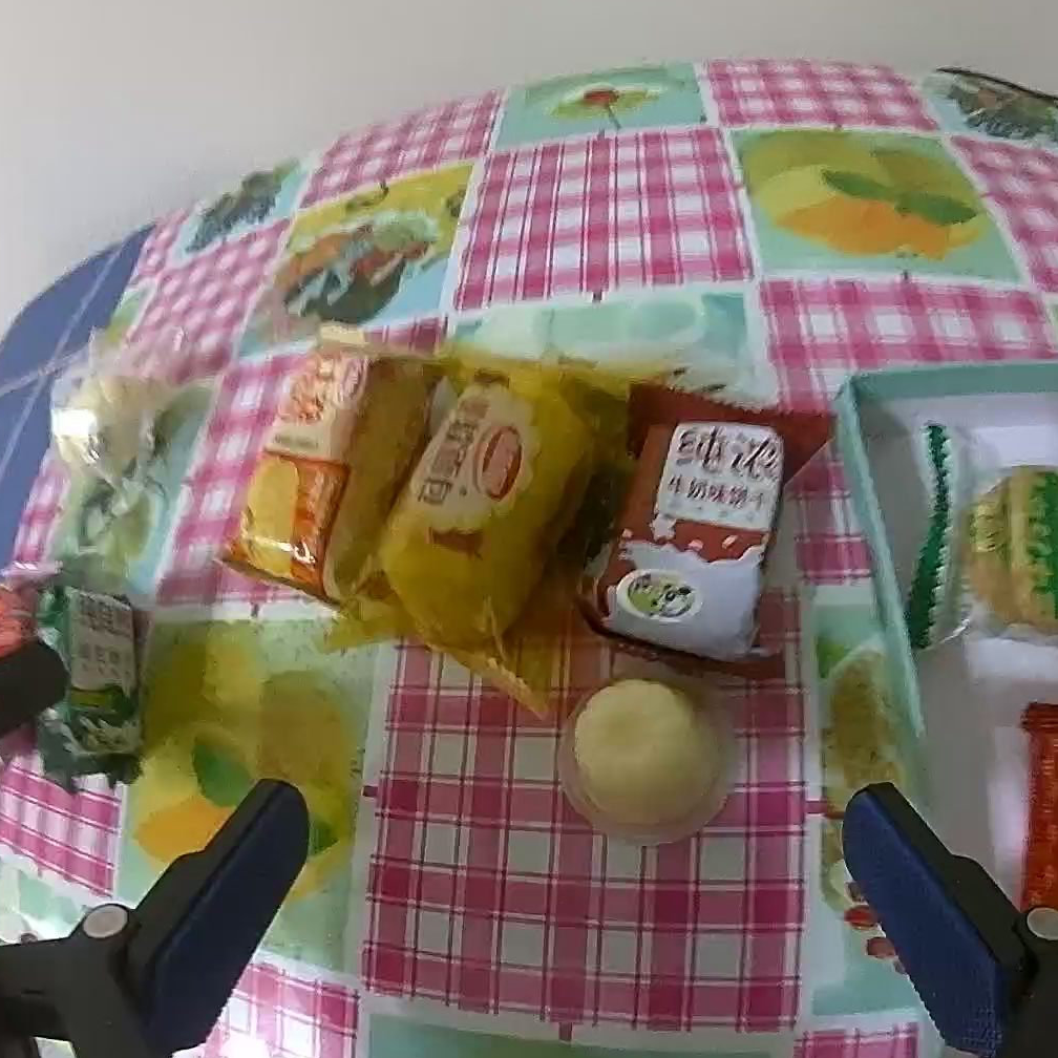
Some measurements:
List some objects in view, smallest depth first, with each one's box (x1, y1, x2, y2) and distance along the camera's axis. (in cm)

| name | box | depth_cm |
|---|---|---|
| yellow wrapped bread | [327, 350, 631, 712] | 15.4 |
| red snack packet | [578, 385, 830, 676] | 15.9 |
| round jelly cup | [557, 665, 737, 846] | 16.0 |
| yellow wrapped bread | [224, 338, 440, 602] | 18.9 |

